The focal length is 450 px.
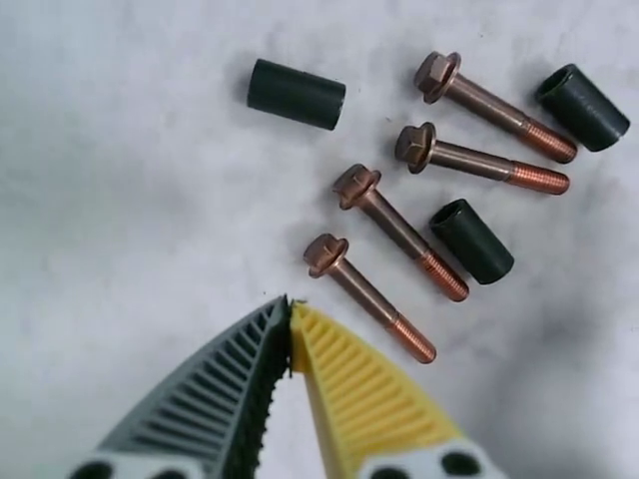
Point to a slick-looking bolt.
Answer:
(368, 296)

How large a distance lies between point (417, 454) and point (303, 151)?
112mm

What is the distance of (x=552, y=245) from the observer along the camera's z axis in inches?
7.11

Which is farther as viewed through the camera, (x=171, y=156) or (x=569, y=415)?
(x=569, y=415)

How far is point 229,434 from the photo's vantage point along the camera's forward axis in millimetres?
82

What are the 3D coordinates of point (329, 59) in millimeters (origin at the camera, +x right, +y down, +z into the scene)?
(6, -61, 158)

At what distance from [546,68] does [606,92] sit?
25 millimetres

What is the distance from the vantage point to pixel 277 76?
14.7 cm

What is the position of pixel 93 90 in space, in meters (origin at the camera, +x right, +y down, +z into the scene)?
(-0.075, -0.049, 0.155)

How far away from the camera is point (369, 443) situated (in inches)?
3.29

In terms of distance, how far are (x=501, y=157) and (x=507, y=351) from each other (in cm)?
8.1

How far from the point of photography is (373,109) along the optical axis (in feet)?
0.536

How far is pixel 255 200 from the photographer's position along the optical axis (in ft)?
0.551

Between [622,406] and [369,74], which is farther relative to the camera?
[622,406]

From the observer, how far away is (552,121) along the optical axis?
16.9 centimetres

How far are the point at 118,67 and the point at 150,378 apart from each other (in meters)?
0.118

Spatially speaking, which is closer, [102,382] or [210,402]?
[210,402]

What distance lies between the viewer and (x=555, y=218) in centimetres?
17.8
